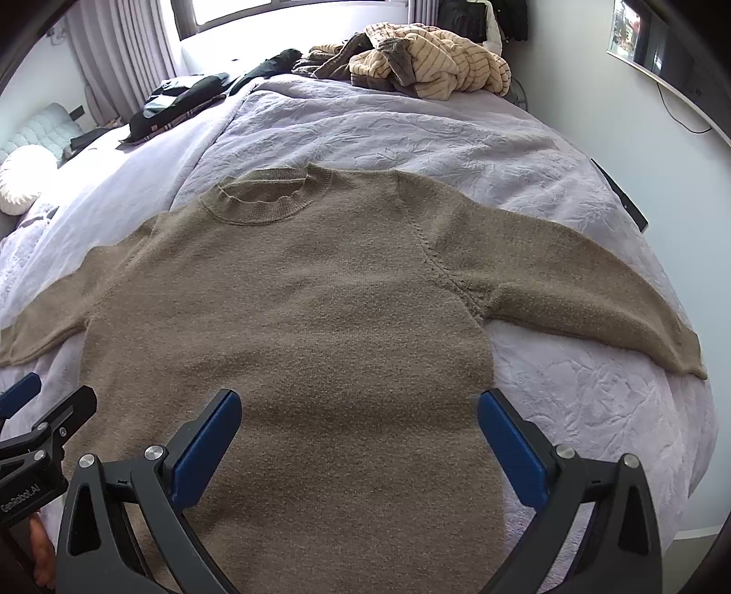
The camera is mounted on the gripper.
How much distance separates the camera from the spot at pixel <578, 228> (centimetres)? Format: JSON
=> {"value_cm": 23.3}
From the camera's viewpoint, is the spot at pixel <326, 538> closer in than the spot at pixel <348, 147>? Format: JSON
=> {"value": true}
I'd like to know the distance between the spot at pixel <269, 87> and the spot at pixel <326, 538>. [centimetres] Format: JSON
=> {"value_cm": 84.2}
